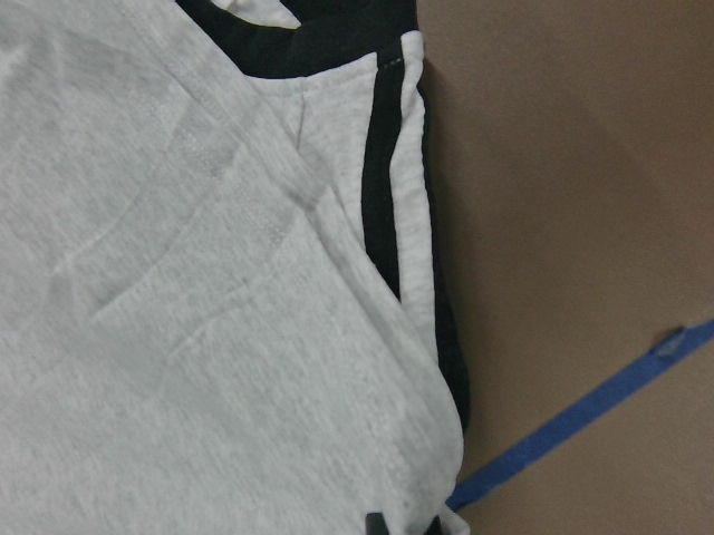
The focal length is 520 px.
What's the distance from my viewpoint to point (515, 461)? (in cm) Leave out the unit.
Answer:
19.9
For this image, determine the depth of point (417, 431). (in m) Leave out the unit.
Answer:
0.167
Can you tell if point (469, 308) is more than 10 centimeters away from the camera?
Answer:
Yes
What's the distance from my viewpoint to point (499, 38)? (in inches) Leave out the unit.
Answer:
7.5
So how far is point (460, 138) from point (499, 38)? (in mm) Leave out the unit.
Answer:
39
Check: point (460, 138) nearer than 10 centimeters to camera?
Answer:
No
